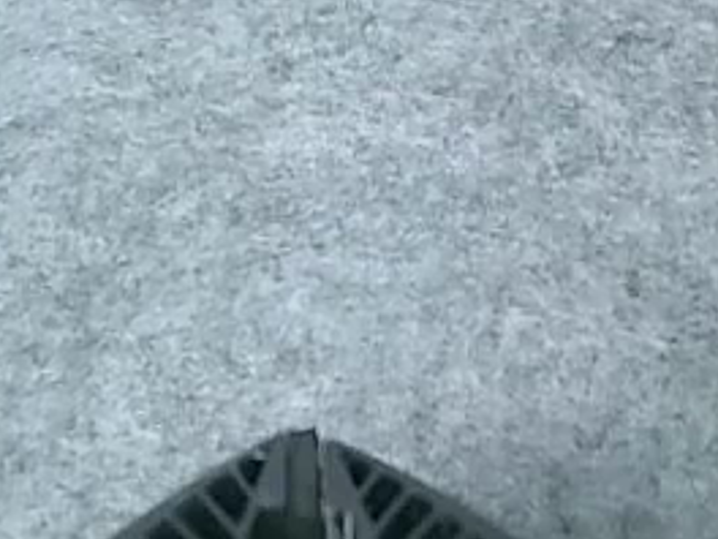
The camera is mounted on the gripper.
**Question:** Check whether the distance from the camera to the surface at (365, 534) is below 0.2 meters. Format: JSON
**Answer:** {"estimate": true}

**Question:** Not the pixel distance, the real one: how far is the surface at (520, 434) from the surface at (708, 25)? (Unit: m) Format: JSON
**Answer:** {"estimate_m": 0.103}

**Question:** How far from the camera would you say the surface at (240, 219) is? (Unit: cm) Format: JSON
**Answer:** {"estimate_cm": 23.1}

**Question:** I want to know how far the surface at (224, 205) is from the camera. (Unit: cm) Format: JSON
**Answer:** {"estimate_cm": 23.3}

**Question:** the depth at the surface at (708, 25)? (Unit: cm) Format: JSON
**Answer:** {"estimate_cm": 25.3}

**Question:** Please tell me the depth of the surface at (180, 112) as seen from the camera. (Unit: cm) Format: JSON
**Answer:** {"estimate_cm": 24.6}

